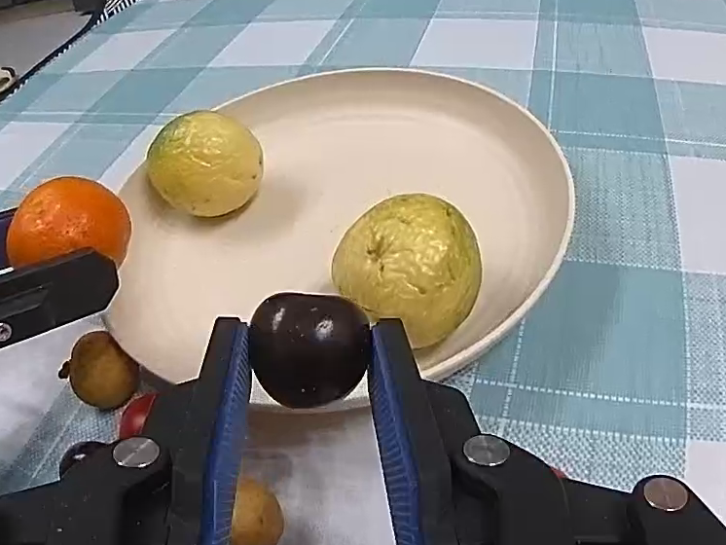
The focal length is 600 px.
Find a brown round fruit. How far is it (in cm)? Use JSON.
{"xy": [259, 519], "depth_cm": 15.2}
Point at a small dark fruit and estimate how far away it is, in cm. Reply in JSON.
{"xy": [308, 344], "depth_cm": 11.4}
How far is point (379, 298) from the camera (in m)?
0.183
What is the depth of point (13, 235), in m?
0.189
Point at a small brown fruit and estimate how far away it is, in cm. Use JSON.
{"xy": [102, 374], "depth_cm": 20.4}
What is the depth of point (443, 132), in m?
0.296
